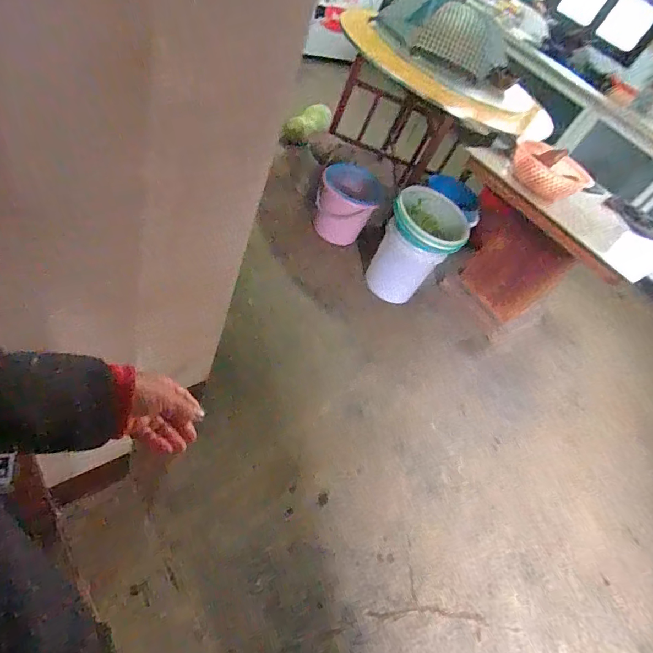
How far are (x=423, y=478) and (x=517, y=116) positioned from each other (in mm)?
1783

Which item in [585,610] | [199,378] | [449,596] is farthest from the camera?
[585,610]

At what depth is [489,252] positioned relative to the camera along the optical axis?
2.075 m

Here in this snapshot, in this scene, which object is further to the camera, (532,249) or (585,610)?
(532,249)

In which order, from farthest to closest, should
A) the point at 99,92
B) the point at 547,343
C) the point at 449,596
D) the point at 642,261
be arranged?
the point at 547,343, the point at 642,261, the point at 449,596, the point at 99,92

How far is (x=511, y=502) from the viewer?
1.607 meters

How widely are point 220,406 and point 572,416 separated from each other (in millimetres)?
1596

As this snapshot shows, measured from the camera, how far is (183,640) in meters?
1.045

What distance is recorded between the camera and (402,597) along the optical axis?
1242 mm

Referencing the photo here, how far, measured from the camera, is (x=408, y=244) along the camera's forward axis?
176.4 centimetres

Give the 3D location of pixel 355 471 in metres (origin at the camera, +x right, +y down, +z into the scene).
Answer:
(0.099, 0.493, 1.447)

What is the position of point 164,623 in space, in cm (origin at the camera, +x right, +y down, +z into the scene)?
(-40.8, 74.7, 106.7)

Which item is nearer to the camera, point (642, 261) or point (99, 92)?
point (99, 92)

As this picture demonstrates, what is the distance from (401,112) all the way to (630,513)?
2.156m

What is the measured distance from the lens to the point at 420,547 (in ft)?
4.422

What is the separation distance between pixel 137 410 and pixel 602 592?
1.753m

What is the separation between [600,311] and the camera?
8.055ft

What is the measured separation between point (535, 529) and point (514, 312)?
3.075 feet

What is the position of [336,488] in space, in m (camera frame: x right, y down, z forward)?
(0.034, 0.532, 1.397)

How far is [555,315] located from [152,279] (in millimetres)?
2292

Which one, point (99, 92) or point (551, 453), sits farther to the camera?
point (551, 453)

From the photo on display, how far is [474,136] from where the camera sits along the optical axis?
218.5 cm

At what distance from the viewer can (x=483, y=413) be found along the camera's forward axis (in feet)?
6.018
